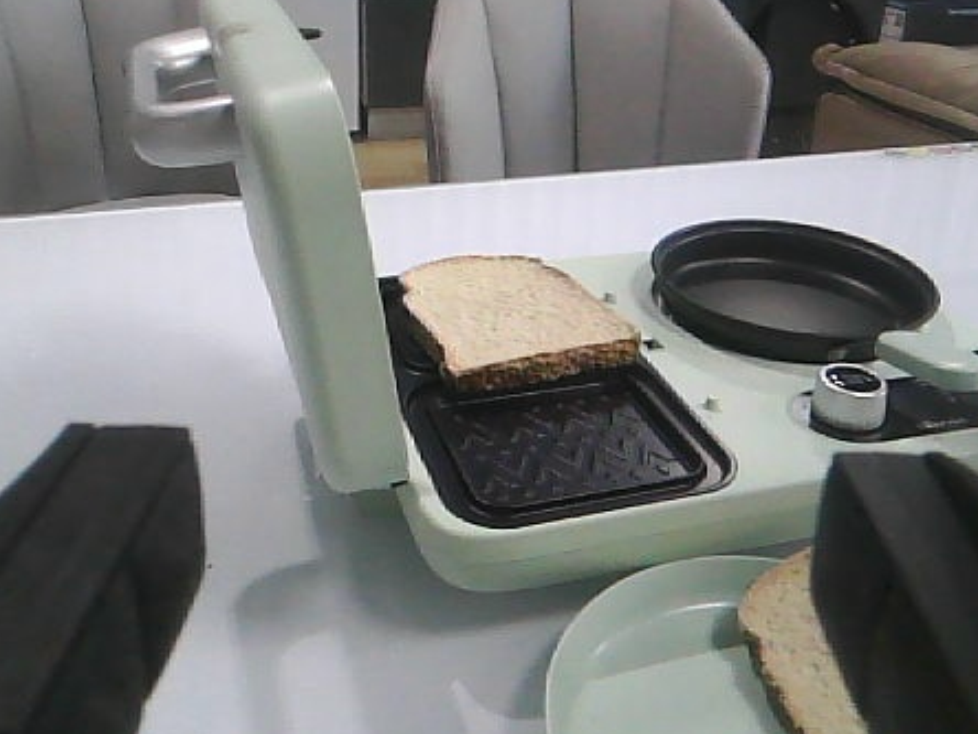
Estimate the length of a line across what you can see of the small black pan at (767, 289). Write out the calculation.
Real span ~ 15.6 cm
Edge pixels: (654, 269), (930, 315)
Span in the image = sqrt((930 - 654)**2 + (315 - 269)**2) = 280 px
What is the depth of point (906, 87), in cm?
182.3
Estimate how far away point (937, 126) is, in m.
1.762
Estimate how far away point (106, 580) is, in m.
0.084
